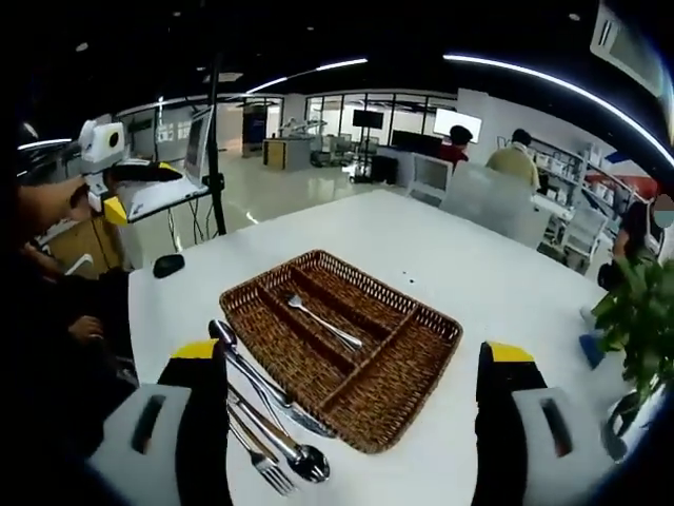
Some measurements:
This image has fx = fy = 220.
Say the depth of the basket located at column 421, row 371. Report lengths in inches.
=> That's 11.6 in.
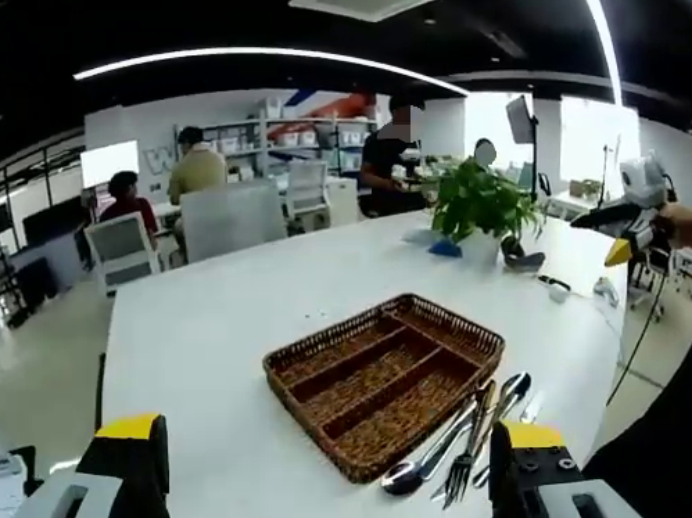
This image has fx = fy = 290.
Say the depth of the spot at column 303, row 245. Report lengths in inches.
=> That's 43.7 in.
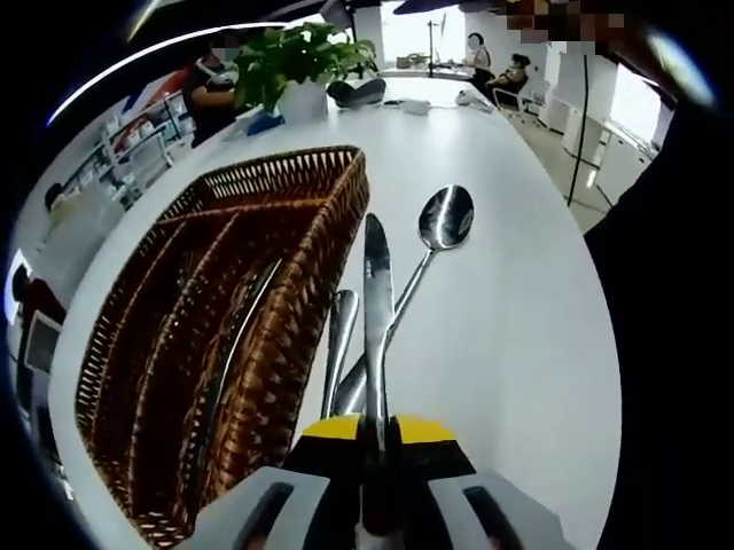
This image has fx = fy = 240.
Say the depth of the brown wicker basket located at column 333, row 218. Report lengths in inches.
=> That's 5.8 in.
